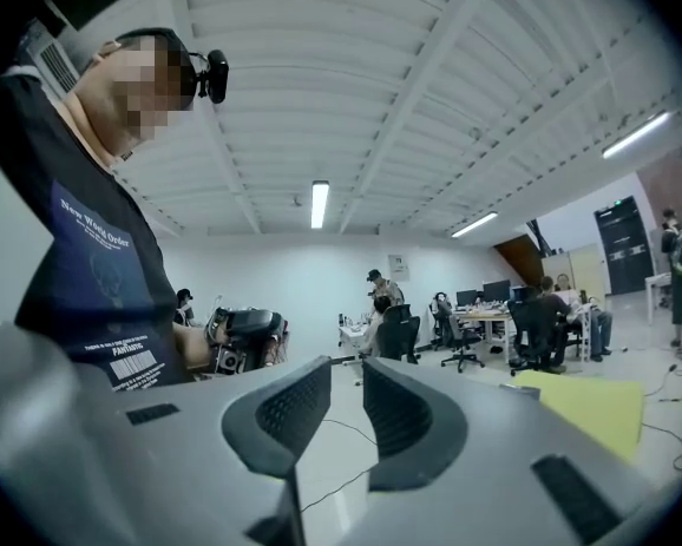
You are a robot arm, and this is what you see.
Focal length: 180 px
> Need to know the nearer one: the point at column 406, row 321 or the point at column 348, row 269. Reply in plain English.
Between the point at column 406, row 321 and the point at column 348, row 269, the one more in the foreground is the point at column 406, row 321.
> the camera and the point at column 503, row 314 less than 500 centimeters apart? (Y/N)
Y
> Who's closer to the camera, the point at column 322, row 111 or the point at column 458, row 303? Reply in plain English.
In the depth comparison of the point at column 322, row 111 and the point at column 458, row 303, the closer one is the point at column 322, row 111.
> Not the pixel distance, the real one: how far is the point at column 503, row 314 from the point at column 347, row 316 (cm)? Reply in plain English.
The direct distance between the point at column 503, row 314 and the point at column 347, row 316 works out to 275 centimeters.
> Where along the depth axis is the point at column 347, row 316, counting from the camera (cm)? Reply in plain English.
In this image, the depth of the point at column 347, row 316 is roughly 348 centimeters.
> is the point at column 266, row 273 closer than 200 centimeters to the camera
(Y/N)
N
> If you measured straight from the point at column 348, row 269 to the point at column 458, row 303 with a ruler, what would you get (cm)? Reply in plain English.
From the point at column 348, row 269 to the point at column 458, row 303 it is 279 centimeters.
